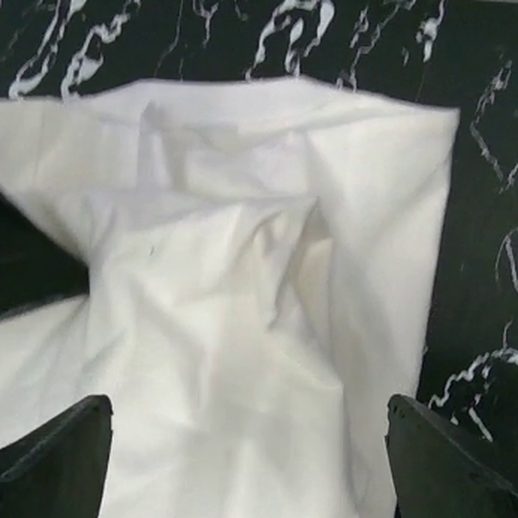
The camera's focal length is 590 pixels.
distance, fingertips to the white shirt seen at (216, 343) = 0.098 meters
